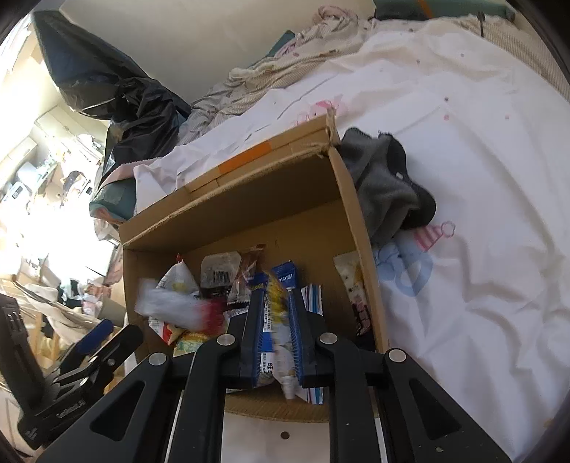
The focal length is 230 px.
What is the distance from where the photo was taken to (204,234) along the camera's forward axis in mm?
262

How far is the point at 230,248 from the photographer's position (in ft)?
0.934

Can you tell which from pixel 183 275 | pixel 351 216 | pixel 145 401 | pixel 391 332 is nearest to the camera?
pixel 145 401

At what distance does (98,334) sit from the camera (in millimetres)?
166

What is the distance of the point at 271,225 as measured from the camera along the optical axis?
264 mm

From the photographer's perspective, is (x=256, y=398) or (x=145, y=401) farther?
(x=256, y=398)

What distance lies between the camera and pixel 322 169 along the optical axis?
0.165 metres

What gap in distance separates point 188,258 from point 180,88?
1.487 metres

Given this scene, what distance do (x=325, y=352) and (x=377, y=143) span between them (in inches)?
9.56

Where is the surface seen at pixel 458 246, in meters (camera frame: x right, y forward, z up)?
(0.183, 0.184, -0.014)

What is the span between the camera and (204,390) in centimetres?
5.0

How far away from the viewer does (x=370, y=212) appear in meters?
0.225

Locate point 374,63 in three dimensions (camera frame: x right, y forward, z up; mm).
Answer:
(236, 429, 437)

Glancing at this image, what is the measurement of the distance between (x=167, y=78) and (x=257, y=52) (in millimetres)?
647

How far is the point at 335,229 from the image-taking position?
0.231 metres

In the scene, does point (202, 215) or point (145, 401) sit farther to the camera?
point (202, 215)

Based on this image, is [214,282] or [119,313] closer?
[214,282]

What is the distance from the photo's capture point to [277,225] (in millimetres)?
260

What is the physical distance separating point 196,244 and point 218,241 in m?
0.032

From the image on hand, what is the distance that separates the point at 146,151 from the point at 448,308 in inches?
33.61

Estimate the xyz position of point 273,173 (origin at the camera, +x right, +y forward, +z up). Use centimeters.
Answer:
(-0.8, 16.0, 4.2)

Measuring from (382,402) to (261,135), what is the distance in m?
0.563

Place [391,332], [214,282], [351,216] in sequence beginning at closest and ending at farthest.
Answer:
[351,216], [391,332], [214,282]
